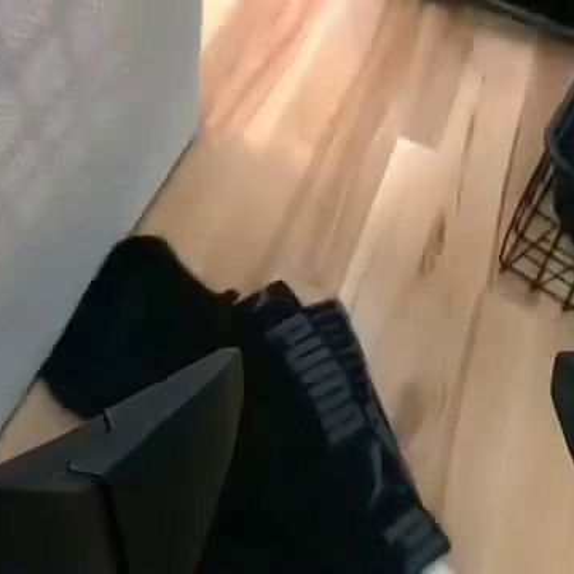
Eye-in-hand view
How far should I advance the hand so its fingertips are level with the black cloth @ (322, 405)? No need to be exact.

6 in along the approach axis.

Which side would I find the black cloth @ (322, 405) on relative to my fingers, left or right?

The black cloth @ (322, 405)? left.

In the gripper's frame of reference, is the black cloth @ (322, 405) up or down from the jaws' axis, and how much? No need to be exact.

The gripper should go 4 in down.

